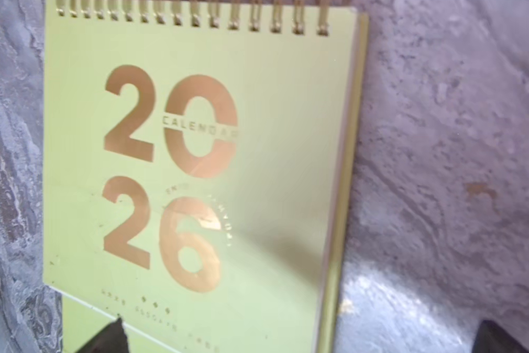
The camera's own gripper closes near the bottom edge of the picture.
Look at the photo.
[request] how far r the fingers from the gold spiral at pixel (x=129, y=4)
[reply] About 13.2 cm
